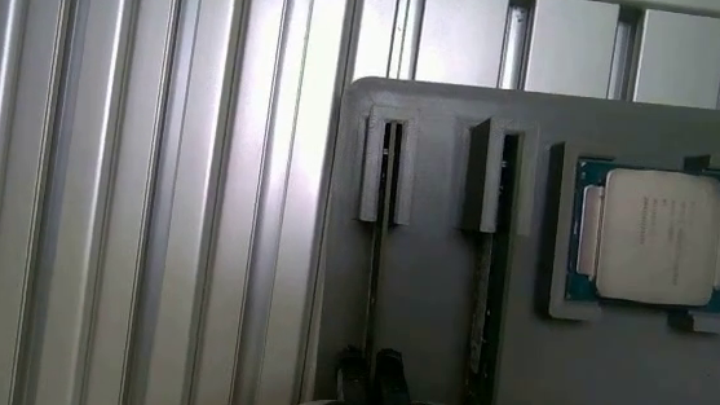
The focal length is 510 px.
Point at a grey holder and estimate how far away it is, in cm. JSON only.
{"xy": [431, 306], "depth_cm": 18.0}
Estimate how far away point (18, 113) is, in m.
0.19
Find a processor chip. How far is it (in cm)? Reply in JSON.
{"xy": [657, 233], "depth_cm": 16.8}
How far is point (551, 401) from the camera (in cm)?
17.9
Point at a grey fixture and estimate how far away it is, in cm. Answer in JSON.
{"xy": [431, 331], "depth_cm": 18.0}
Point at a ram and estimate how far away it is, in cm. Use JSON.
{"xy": [378, 267], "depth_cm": 17.5}
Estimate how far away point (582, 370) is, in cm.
17.9
